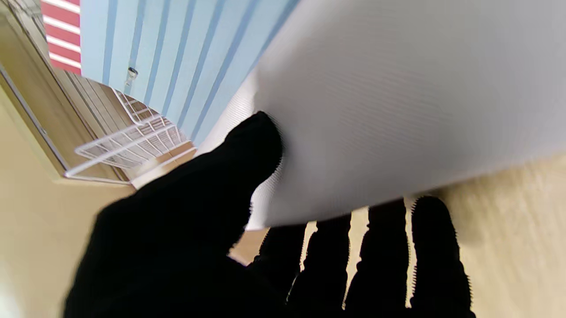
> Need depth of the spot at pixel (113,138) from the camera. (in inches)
11 inches
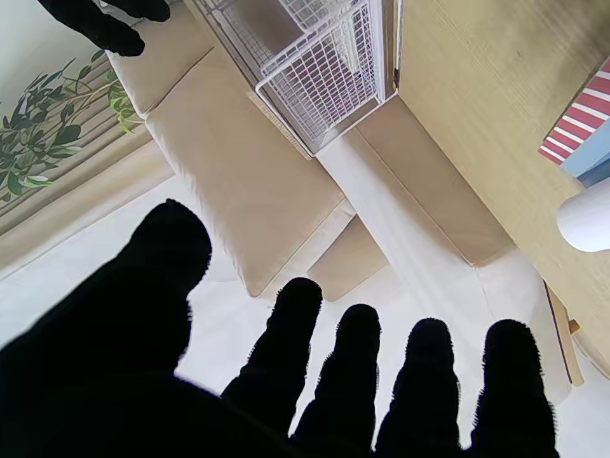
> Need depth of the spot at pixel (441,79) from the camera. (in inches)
13 inches
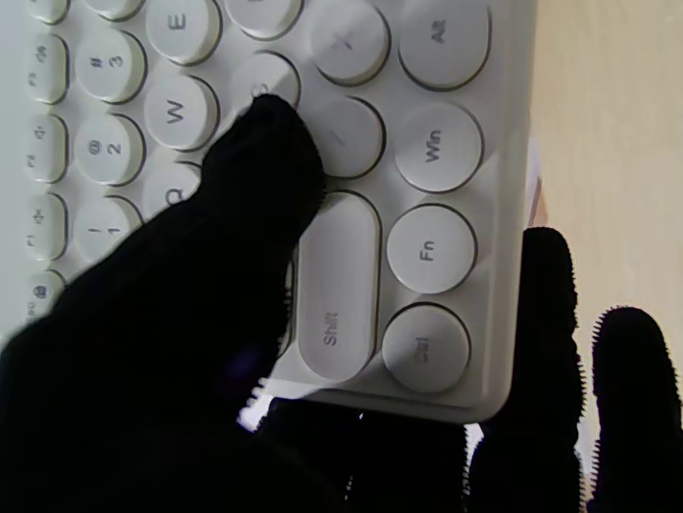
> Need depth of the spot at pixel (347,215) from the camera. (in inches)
4 inches
